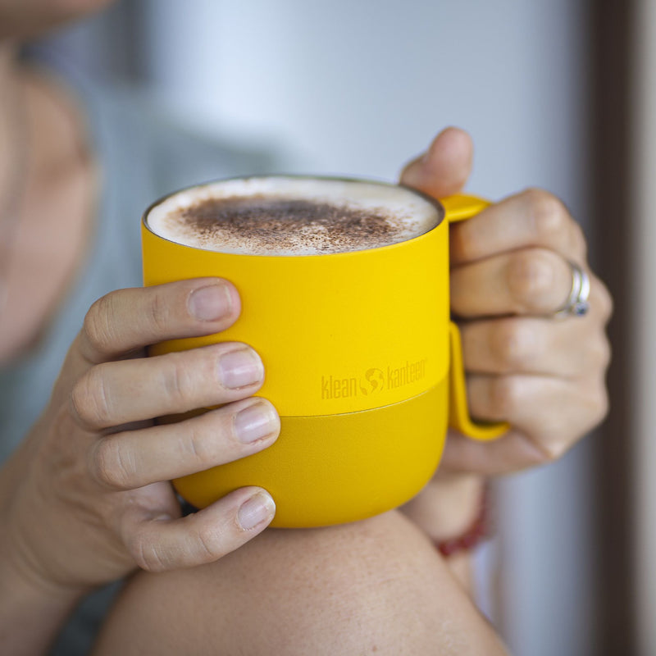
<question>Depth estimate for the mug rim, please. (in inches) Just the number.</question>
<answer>13.1</answer>
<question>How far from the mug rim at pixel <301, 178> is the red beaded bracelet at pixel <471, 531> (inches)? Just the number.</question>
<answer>6.5</answer>
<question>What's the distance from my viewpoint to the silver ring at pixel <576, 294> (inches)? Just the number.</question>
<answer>14.1</answer>
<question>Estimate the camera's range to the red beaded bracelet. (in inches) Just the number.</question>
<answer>16.7</answer>
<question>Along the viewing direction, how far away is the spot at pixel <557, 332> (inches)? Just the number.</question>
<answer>14.3</answer>
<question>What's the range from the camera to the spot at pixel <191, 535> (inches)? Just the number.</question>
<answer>11.2</answer>
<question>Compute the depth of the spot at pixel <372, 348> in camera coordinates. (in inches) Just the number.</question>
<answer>10.9</answer>
